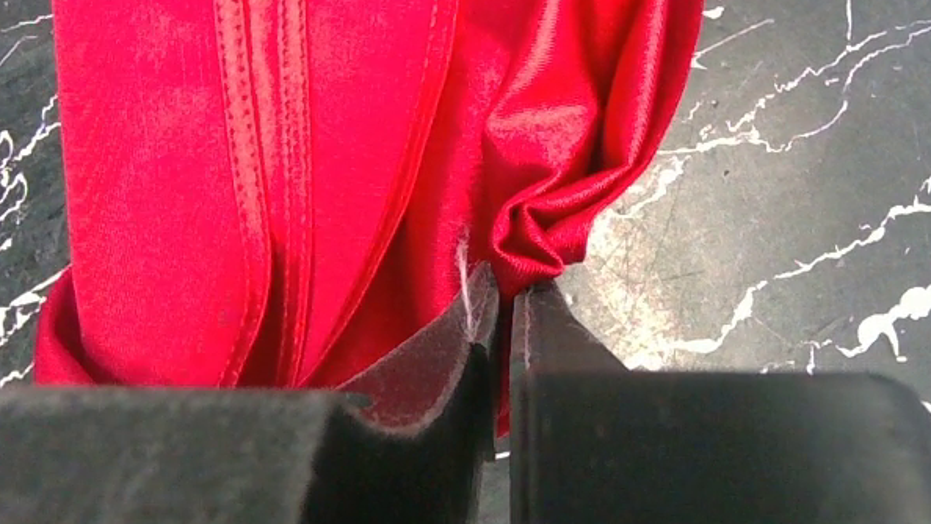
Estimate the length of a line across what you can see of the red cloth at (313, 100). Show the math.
Actual size ≈ 15.1 cm
Opposite edges: (61, 100), (676, 100)
Size in pixels = 676 - 61 = 615 px
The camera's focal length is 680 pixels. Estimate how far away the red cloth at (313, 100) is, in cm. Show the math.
Distance = focal length * actual size / size in pixels = 680 * 15.1 / 615 = 16.7 cm
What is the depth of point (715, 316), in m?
0.20
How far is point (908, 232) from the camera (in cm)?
19.8
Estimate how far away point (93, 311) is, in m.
0.16
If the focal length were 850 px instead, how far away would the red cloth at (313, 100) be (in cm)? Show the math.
Distance = focal length * actual size / size in pixels = 850 * 15.1 / 615 = 20.9 cm
